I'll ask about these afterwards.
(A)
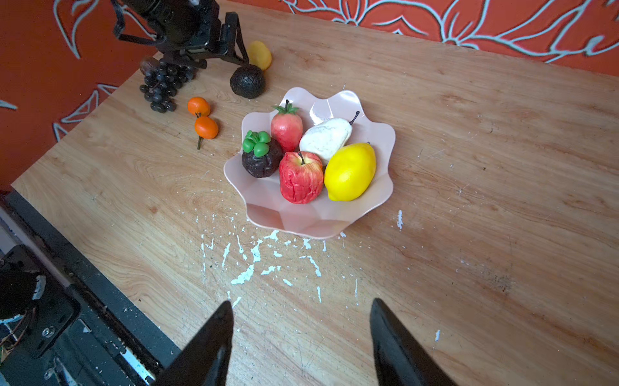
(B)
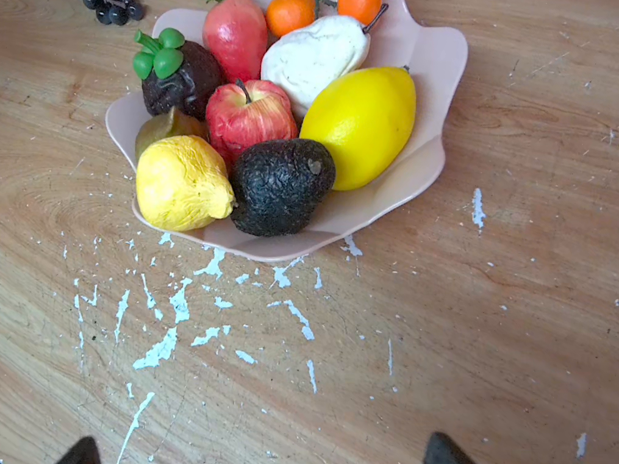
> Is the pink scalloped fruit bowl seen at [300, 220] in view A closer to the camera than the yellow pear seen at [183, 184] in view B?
No.
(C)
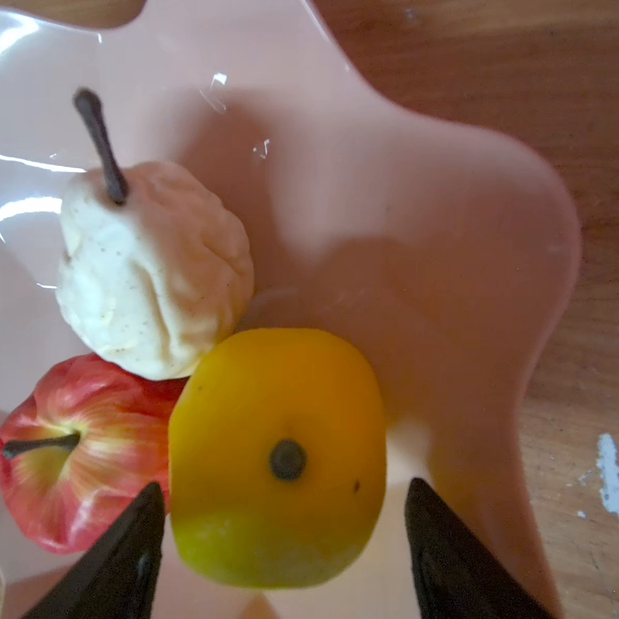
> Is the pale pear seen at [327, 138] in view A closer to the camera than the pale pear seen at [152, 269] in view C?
No.
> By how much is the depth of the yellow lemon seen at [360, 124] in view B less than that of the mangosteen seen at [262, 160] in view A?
0.060 meters.
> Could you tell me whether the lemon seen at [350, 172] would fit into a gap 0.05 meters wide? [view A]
No.
